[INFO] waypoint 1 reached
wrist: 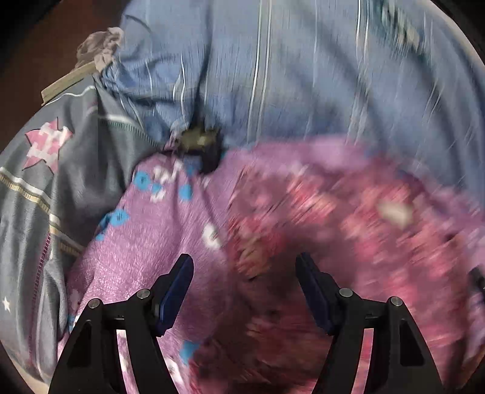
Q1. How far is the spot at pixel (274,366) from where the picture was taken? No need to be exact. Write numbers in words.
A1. one hundred twenty-nine millimetres

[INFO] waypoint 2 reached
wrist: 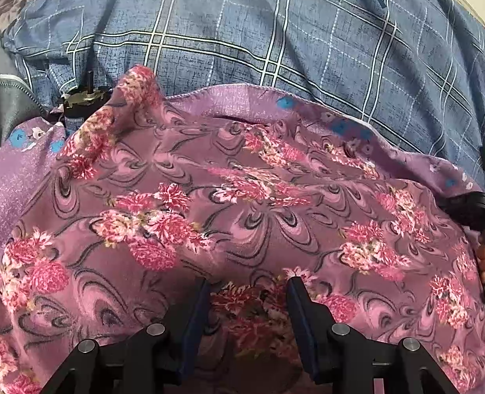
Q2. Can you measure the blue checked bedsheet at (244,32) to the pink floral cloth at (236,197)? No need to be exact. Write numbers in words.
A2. one hundred ninety-nine millimetres

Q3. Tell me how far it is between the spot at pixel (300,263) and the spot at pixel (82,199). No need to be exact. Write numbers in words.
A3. one hundred twenty-seven millimetres

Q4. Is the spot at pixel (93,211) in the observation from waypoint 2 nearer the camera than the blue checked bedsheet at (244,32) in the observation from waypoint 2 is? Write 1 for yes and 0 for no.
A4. 1

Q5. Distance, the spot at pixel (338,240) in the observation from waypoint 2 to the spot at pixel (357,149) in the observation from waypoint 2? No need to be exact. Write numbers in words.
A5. one hundred sixty-four millimetres

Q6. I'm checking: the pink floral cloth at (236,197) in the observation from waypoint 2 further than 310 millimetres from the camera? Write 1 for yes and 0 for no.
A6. 0

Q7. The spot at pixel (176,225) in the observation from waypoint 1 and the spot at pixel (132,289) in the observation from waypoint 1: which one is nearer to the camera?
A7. the spot at pixel (132,289) in the observation from waypoint 1

